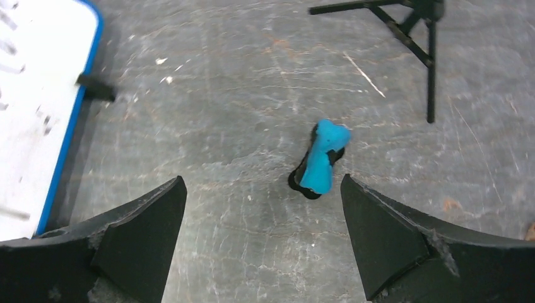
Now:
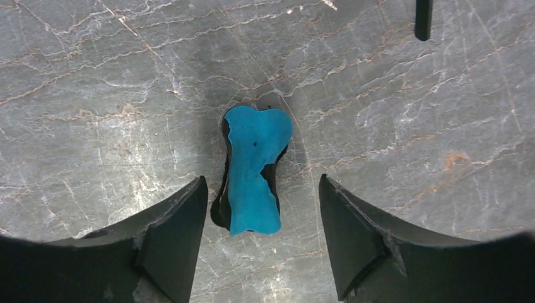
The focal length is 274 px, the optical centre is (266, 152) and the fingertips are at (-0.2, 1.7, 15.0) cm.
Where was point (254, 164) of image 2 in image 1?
[324, 150]
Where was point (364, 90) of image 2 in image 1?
[393, 140]
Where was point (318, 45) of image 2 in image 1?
[371, 109]
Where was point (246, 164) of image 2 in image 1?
[321, 149]
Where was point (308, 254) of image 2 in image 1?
[338, 233]
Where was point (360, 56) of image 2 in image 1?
[393, 122]
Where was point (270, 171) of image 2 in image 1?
[332, 157]
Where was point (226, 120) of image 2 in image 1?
[316, 125]
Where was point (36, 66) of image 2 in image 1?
[238, 80]
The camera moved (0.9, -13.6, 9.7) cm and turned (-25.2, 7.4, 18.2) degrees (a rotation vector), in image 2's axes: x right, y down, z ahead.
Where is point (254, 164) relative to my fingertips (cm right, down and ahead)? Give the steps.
Same point in image 1: (324, 150)
Lens distortion: small
Corrected for the turn = (324, 150) rotated by (25.2, -7.4, -18.2) degrees = (268, 9)
Parallax in y = 9 - 164 = -155 px
Pixels from centre = 9 - 152 = -143 px
Depth = (focal length * move down - pixels from centre * move ahead) / parallax = (274 * (-13.6) - (-143) * 9.7) / (-155) = (-3726.4 - (-1387.1)) / (-155) = -2339.3 / (-155) = 15.1 cm
Right of the camera = (x - centre x) * depth / focal length = (254 - 266) * 15.1 / 274 = -0.7 cm
Down from the camera = (y - centre y) * depth / focal length = (164 - 152) * 15.1 / 274 = 0.7 cm
Offset = (right, down, depth) - fingertips = (-0.7, 0.7, 15.1) - (-0.2, 1.7, 15.0) = (-0.5, -1.0, 0.1) cm
Would the fingertips close on that exact spot? maybe
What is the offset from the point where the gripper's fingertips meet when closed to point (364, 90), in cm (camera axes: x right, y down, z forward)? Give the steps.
Same point in image 1: (393, 140)
Lens distortion: small
Corrected for the turn = (393, 140) rotated by (25.2, -7.4, -18.2) degrees = (337, -26)
Parallax in y = -26 - 90 = -116 px
Pixels from centre = -26 - 152 = -178 px
Depth = (focal length * move down - pixels from centre * move ahead) / parallax = (274 * (-13.6) - (-178) * 9.7) / (-116) = (-3726.4 - (-1726.6)) / (-116) = -1999.8 / (-116) = 17.2 cm
Right of the camera = (x - centre x) * depth / focal length = (364 - 266) * 17.2 / 274 = 6.2 cm
Down from the camera = (y - centre y) * depth / focal length = (90 - 152) * 17.2 / 274 = -3.9 cm
Offset = (right, down, depth) - fingertips = (6.2, -3.9, 17.2) - (-0.2, 1.7, 15.0) = (6.4, -5.6, 2.2) cm
Would the fingertips close on that exact spot? no
